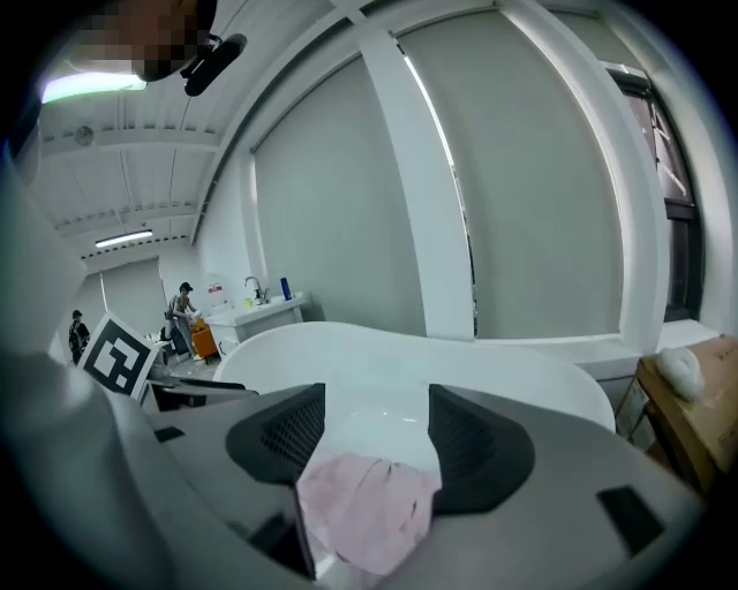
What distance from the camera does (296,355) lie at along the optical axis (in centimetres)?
89.4

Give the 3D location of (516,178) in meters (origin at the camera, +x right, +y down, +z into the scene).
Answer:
(0.630, -0.536, 0.531)

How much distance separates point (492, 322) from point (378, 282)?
2.126ft

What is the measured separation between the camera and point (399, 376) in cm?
79.9

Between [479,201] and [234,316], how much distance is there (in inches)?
53.20

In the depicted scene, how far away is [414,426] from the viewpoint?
0.692 m

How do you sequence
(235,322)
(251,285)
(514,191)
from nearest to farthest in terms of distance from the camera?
(514,191), (235,322), (251,285)

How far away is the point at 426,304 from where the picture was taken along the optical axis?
0.741 meters

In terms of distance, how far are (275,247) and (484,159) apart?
170.3 centimetres

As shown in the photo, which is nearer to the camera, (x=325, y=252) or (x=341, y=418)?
(x=341, y=418)

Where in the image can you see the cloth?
(362, 507)

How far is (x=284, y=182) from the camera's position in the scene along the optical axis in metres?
1.255

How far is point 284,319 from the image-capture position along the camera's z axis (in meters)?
1.091

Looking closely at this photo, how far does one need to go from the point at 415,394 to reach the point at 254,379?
74.6 centimetres

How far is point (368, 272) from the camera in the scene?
1044mm

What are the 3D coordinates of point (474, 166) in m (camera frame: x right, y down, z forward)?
(0.471, -0.613, 0.607)

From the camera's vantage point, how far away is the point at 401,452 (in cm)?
57.9

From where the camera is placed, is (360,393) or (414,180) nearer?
(414,180)
